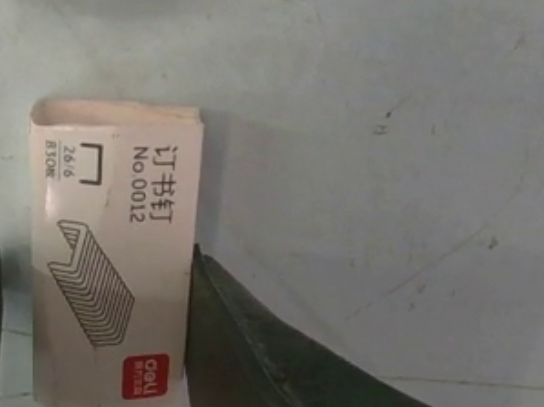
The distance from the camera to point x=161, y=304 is 13.7 centimetres.
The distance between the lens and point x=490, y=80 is 16.7 centimetres.
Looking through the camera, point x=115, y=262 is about 13.1 centimetres away.
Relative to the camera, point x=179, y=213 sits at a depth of 13.3 centimetres.
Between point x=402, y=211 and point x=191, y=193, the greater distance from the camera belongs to point x=402, y=211.
